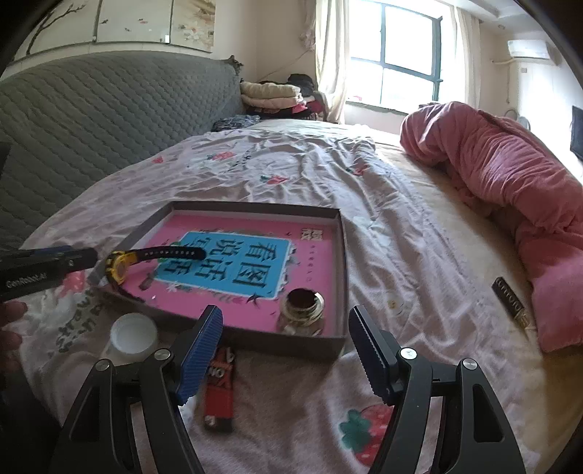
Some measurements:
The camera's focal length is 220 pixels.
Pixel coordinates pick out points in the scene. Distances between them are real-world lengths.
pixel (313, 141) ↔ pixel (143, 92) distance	81.2 cm.
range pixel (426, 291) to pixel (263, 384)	21.2 cm.
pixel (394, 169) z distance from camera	65.0 cm.
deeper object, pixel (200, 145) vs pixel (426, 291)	Pixel (200, 145).
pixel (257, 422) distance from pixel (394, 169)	75.2 cm.
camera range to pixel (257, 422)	13.8 cm.
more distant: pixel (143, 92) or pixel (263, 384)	Pixel (143, 92).
